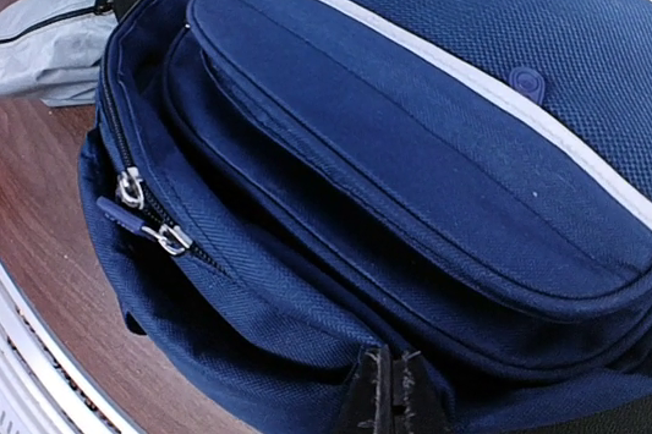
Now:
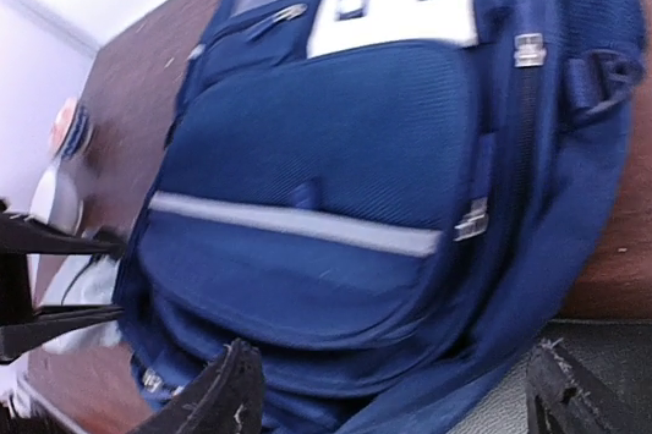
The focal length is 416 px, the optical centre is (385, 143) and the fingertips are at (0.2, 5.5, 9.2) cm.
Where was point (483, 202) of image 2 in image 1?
out of view
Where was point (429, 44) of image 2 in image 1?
out of view
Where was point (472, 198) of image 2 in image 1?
out of view
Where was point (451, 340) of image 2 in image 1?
[622, 349]
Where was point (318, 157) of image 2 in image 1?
[550, 53]
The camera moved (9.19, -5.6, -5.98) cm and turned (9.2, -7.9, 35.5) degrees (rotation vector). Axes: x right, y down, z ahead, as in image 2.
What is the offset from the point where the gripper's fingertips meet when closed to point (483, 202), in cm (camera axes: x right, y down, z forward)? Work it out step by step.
Same point in image 1: out of view, so can't triangulate
Depth ≈ 16.0 cm
Right of the camera = (x - centre x) · depth / focal length = (483 - 385) · 16.0 / 416 = 3.8 cm
Down from the camera = (y - centre y) · depth / focal length = (202 - 143) · 16.0 / 416 = 2.3 cm
From the fingertips = (right, down, depth) - fingertips = (3.8, 2.3, 16.0) - (0.2, 5.5, 9.2) = (3.6, -3.2, 6.8) cm
If I closed now, would that point be between the fingertips? no
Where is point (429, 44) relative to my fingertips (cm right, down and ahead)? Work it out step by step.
Same point in image 1: out of view, so can't triangulate
Depth ≈ 19.9 cm
Right of the camera = (x - centre x) · depth / focal length = (429 - 385) · 19.9 / 416 = 2.1 cm
Down from the camera = (y - centre y) · depth / focal length = (44 - 143) · 19.9 / 416 = -4.7 cm
From the fingertips = (right, down, depth) - fingertips = (2.1, -4.7, 19.9) - (0.2, 5.5, 9.2) = (1.9, -10.2, 10.7) cm
If I closed now, would that point be between the fingertips? no
